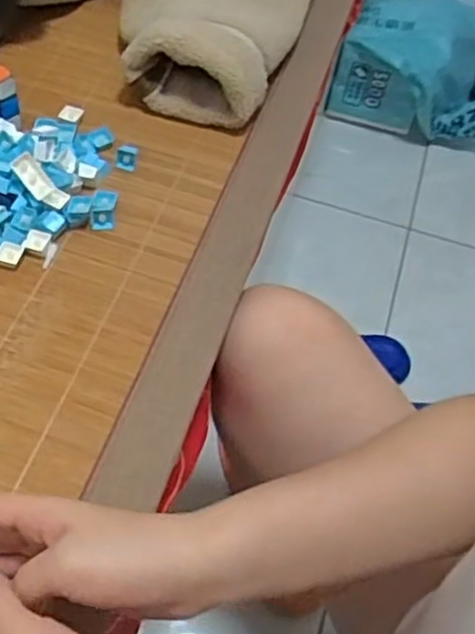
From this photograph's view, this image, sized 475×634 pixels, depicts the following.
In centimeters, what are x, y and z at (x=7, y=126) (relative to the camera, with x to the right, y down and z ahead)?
(-19.6, -16.3, 58.2)

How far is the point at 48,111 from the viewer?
64.5 cm

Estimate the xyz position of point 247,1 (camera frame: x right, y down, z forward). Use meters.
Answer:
(0.009, -0.322, 0.710)

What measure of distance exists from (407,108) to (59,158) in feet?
2.92

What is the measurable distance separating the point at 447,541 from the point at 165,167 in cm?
37.2

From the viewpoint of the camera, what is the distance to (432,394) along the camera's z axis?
3.621 ft

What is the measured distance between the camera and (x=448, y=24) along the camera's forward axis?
51.52 inches

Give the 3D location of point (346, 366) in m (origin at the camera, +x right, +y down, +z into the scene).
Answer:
(0.082, 0.036, 0.553)

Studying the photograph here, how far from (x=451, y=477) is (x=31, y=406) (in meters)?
0.27

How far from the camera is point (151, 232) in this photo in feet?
1.86

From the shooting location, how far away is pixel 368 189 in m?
1.31

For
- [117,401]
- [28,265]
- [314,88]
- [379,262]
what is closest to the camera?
[117,401]

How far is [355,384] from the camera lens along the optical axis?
549mm

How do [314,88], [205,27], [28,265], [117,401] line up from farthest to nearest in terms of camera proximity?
[314,88], [205,27], [28,265], [117,401]

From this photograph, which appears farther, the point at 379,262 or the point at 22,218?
the point at 379,262

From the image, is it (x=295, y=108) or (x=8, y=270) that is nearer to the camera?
(x=8, y=270)

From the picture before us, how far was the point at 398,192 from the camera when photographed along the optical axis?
130.9 centimetres

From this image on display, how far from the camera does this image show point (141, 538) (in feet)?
1.15

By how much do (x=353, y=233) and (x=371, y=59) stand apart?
31.8 cm

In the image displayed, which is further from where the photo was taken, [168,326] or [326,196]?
[326,196]

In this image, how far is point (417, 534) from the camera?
0.40 metres

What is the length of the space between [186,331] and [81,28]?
0.39 m

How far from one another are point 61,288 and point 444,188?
3.232 ft
